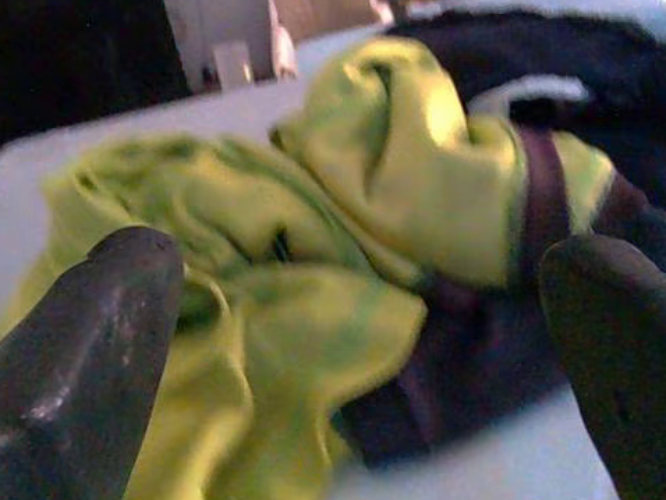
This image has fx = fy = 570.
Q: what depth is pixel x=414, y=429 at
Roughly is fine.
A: 7 inches
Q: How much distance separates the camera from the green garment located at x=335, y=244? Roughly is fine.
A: 8 inches
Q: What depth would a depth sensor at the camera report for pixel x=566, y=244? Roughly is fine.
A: 4 inches
